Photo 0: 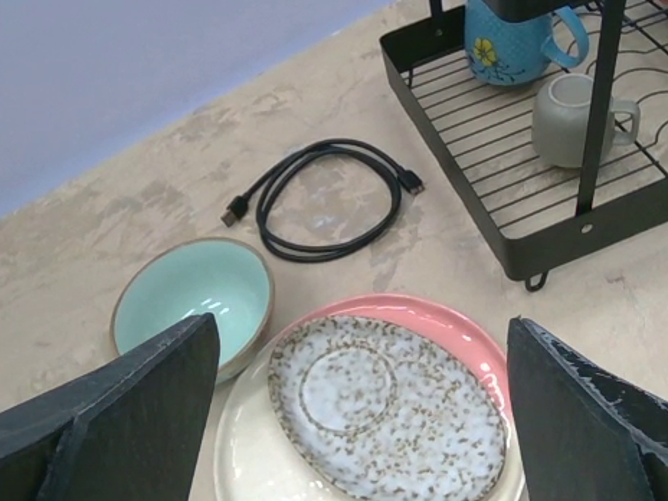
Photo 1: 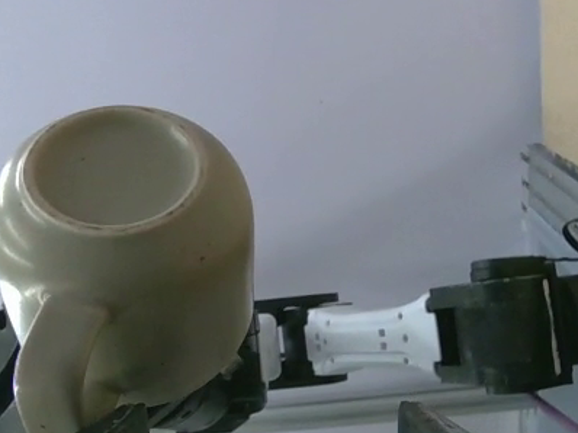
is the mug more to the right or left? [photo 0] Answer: Right
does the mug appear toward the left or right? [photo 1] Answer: Left
